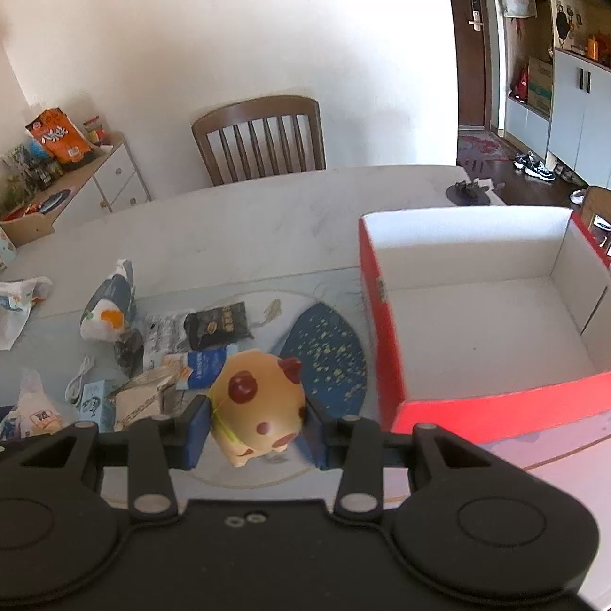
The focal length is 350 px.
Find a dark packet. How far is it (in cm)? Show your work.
Pixel: (223, 325)
Edges: (187, 334), (246, 320)
Apparent size = sqrt((246 - 187)^2 + (334 - 320)^2) = 61 px
Real size: about 7.0 cm
Depth = focal length * real size / apparent size = 350 * 7.0 / 61 = 40.2 cm
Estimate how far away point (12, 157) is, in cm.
91.8
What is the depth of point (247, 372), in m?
0.128
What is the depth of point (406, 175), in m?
0.569
